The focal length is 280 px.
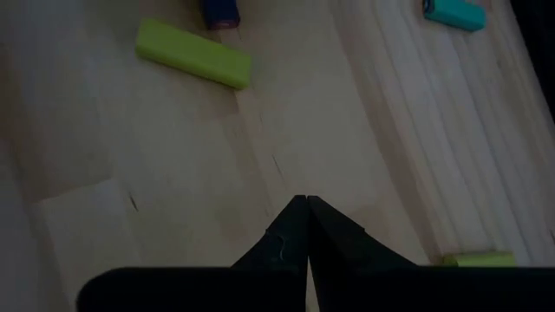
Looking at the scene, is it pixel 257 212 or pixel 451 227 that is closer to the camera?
pixel 257 212

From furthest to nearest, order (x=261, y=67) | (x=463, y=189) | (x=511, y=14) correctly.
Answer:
(x=511, y=14), (x=463, y=189), (x=261, y=67)

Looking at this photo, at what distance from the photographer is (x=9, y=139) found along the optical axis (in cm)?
16.0

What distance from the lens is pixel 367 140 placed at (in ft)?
0.807

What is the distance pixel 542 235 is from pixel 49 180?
0.458 metres

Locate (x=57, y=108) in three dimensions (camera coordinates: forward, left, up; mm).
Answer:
(170, 136, 30)

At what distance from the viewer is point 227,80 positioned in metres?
0.200

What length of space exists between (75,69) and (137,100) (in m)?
0.040

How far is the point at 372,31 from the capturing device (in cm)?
26.6

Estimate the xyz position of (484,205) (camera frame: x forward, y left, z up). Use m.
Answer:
(0.285, -0.210, -0.049)

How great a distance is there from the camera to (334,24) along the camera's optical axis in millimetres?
251

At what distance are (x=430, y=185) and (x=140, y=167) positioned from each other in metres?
0.248

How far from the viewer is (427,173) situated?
0.869ft

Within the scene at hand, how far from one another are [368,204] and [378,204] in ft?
0.035

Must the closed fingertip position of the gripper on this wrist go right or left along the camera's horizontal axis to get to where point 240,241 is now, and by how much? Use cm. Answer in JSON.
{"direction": "left", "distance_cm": 3.8}

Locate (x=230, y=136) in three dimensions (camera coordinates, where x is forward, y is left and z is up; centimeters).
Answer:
(20.5, 3.6, 1.6)

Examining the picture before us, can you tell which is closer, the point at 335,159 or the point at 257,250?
the point at 257,250

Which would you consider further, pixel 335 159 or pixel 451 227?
pixel 451 227

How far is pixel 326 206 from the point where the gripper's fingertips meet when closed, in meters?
0.019

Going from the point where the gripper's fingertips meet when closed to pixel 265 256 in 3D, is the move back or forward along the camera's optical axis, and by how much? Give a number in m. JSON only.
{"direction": "back", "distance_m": 0.049}

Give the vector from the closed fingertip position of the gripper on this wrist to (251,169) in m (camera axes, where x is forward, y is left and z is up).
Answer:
(0.097, 0.032, 0.010)

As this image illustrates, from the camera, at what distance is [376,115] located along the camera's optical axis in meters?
0.253

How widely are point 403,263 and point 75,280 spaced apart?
0.184 m

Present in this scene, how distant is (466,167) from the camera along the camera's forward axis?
0.284 meters

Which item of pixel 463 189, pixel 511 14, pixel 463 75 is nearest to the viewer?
pixel 463 189

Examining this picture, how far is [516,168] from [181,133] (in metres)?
0.354

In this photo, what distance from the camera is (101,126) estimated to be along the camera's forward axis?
0.581 ft
